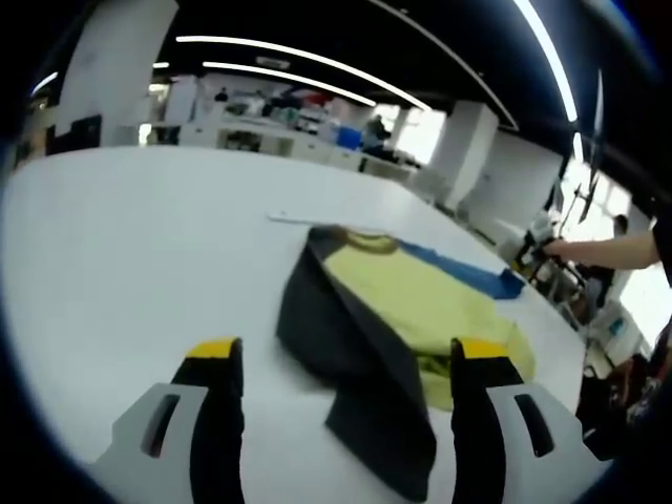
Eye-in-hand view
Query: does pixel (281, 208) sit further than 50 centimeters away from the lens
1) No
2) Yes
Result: 1) No
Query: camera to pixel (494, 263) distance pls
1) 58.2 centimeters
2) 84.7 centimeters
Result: 1) 58.2 centimeters
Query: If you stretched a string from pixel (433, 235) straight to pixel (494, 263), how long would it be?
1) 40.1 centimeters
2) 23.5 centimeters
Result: 2) 23.5 centimeters
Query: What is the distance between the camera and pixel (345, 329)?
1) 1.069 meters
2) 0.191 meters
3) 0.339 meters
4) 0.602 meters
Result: 2) 0.191 meters
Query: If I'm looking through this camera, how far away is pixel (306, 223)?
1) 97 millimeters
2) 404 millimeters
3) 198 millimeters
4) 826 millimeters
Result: 2) 404 millimeters
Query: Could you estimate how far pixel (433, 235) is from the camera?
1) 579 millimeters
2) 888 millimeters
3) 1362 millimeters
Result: 1) 579 millimeters
